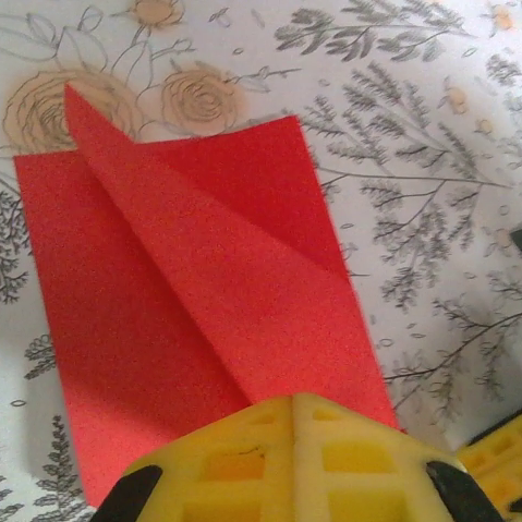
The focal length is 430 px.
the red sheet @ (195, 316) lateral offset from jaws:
28 mm to the left.
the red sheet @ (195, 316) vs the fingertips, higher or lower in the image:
Higher.
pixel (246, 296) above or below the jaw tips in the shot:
Above.
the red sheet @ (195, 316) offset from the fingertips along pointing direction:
35 mm.
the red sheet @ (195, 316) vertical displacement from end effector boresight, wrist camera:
3 mm up.
